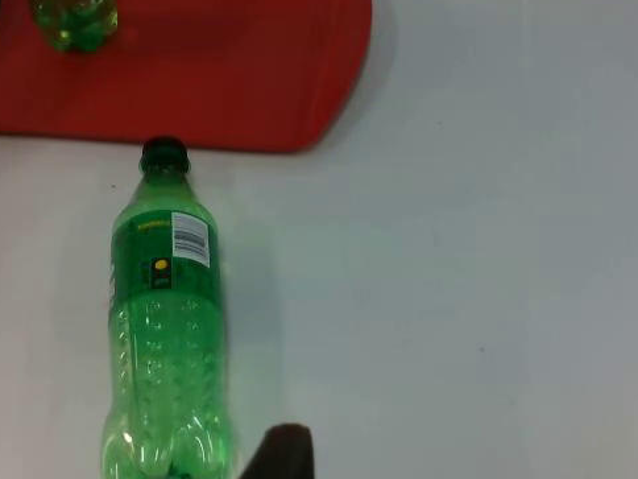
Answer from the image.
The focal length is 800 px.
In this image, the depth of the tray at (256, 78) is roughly 63 cm.
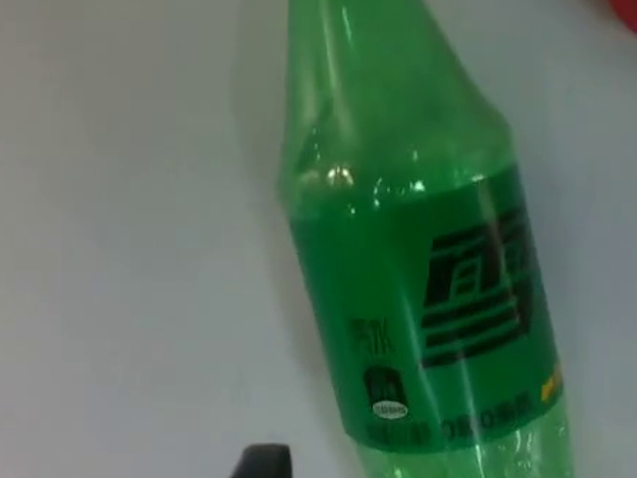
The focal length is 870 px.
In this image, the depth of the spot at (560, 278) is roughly 27 cm.
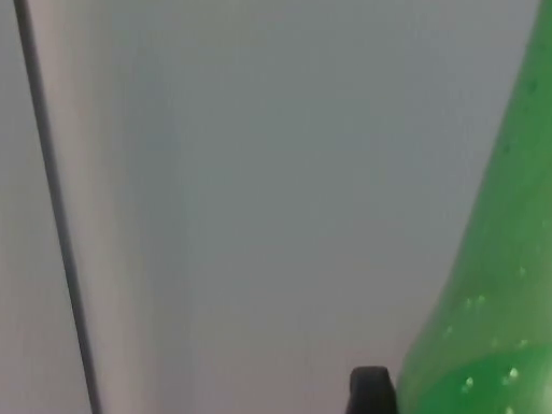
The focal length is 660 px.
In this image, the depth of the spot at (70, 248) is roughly 18 cm.
